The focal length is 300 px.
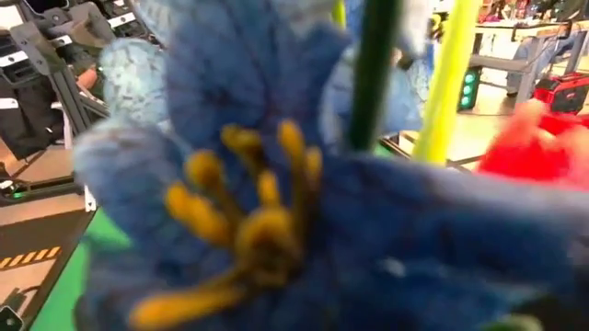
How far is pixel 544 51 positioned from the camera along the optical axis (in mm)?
2707

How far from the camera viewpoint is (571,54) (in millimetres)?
2838

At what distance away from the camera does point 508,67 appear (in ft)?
9.64

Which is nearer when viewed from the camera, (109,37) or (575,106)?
(109,37)

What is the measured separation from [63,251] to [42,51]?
1.223 feet

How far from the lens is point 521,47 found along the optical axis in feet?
9.26

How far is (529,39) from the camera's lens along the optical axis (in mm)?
2736

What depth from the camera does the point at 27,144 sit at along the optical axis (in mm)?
2107

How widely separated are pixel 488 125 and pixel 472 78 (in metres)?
0.66

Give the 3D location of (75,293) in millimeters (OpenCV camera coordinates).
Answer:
(-340, 202, 459)

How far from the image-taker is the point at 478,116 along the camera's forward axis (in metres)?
3.16

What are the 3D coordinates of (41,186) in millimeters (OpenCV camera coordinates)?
(-643, 57, 755)

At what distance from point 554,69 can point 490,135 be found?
0.97 m

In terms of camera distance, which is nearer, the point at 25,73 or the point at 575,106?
the point at 25,73

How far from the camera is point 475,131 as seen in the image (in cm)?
283.4

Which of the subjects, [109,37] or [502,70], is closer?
[109,37]

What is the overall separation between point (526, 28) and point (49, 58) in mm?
3504

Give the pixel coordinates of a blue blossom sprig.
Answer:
(277, 211)
